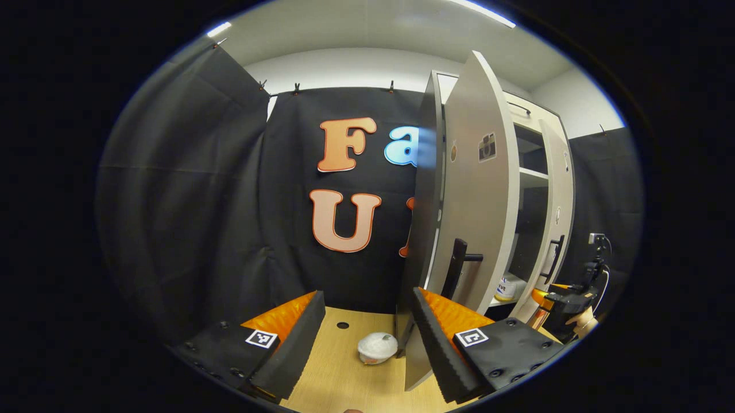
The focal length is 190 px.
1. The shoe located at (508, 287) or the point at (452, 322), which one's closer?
point at (452, 322)
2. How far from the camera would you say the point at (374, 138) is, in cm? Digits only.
83.0
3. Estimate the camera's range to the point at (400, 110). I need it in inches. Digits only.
32.9
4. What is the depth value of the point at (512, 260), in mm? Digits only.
649
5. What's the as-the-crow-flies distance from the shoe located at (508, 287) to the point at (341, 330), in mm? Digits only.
717
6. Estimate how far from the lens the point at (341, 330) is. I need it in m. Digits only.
0.664
